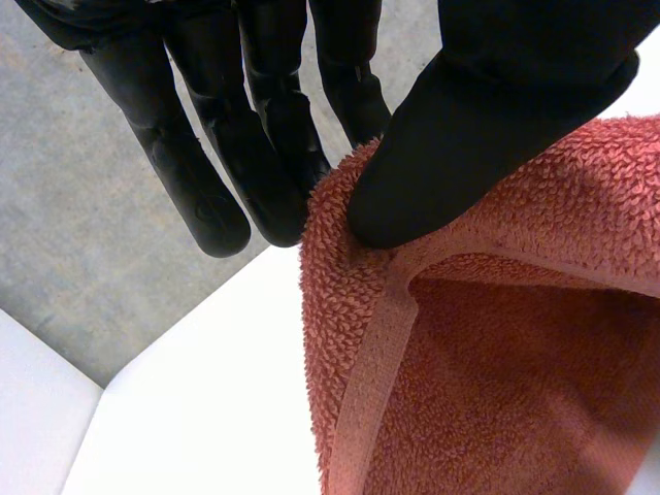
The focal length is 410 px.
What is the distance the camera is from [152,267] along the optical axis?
0.655 meters

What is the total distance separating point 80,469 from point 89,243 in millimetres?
320

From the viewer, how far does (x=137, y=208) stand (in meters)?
0.629

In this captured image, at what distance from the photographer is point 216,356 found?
46.1cm

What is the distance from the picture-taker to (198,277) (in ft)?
2.234

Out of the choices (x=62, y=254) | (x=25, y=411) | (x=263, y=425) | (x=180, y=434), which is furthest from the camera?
(x=62, y=254)

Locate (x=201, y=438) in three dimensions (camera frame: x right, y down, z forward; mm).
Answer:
(-109, 159, 339)

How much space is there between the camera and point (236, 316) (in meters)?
0.529

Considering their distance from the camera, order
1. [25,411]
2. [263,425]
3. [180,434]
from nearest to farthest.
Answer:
[263,425] → [180,434] → [25,411]

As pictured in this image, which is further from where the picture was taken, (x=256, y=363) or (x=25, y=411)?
(x=25, y=411)

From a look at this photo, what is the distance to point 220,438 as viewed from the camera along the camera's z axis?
1.054 ft

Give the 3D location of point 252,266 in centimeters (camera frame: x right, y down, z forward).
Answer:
(-13.0, 2.6, 66.9)

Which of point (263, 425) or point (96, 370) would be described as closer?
point (263, 425)

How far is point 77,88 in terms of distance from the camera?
0.568 m

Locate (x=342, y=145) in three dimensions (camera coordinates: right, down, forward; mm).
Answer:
(21, -182, 703)

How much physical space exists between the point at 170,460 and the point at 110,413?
255mm

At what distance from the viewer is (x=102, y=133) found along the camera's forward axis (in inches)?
23.25

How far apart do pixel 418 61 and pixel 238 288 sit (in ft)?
1.631

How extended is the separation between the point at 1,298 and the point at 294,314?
486mm

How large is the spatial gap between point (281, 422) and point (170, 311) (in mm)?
453

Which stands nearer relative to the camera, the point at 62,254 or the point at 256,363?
the point at 256,363

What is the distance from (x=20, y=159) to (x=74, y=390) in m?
0.344

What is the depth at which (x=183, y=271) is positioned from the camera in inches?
26.42
